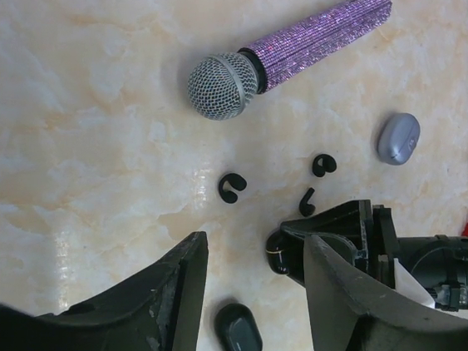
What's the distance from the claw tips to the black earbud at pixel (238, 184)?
Looks like 7.0 inches.
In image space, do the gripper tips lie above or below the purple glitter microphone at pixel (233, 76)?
In the shot, the gripper tips are below the purple glitter microphone at pixel (233, 76).
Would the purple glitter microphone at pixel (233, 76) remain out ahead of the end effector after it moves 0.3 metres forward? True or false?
false
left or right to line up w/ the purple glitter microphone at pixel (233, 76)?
Left for the purple glitter microphone at pixel (233, 76).
